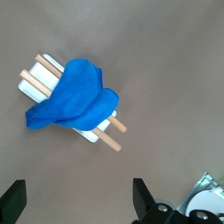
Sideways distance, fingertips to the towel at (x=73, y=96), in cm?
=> left: 2 cm
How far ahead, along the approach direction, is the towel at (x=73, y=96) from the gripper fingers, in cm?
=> 16 cm
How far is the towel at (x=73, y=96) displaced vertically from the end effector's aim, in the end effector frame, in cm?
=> up: 8 cm
